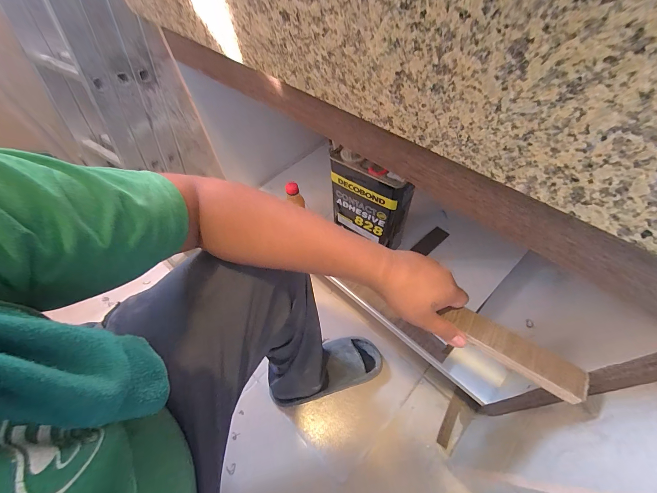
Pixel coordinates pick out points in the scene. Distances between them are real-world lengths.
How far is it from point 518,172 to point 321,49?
0.684 ft

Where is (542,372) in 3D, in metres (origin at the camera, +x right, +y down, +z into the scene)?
(0.239, 0.141, 0.317)

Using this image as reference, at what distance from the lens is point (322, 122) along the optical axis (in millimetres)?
401

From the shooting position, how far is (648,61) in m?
0.14

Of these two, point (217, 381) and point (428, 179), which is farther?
point (217, 381)

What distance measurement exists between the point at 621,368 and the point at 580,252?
146 mm

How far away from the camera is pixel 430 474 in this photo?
0.62 meters

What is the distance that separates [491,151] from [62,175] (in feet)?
1.09

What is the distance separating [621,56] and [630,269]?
6.66 inches

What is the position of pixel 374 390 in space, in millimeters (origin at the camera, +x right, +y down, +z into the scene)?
(119, 369, 730)

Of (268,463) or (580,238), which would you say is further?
(268,463)

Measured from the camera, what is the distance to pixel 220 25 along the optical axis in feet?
1.20

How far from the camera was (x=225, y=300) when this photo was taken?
36.1 cm

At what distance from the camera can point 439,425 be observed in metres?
0.67

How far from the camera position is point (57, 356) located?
0.17 m

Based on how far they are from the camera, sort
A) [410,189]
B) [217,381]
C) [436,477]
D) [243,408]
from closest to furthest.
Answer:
[217,381] → [410,189] → [436,477] → [243,408]

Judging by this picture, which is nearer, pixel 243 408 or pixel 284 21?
pixel 284 21

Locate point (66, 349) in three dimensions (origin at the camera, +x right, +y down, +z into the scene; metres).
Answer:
(-0.157, 0.062, 0.170)

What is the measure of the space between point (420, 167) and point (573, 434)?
34.6cm

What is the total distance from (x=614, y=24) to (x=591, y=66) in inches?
0.71

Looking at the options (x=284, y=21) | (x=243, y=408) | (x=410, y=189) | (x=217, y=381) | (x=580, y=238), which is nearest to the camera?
(x=580, y=238)

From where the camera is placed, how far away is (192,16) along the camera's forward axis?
403mm

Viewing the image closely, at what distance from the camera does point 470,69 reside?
0.19 metres
